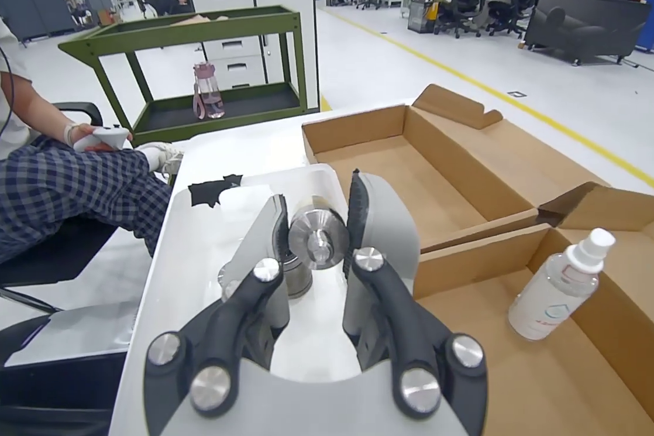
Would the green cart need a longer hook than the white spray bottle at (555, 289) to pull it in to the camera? Yes.
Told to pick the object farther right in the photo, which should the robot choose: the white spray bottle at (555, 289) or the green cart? The white spray bottle.
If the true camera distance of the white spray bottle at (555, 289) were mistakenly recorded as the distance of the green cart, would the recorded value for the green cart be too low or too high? Too low.
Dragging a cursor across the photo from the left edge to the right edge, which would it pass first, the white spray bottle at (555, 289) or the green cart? The green cart.
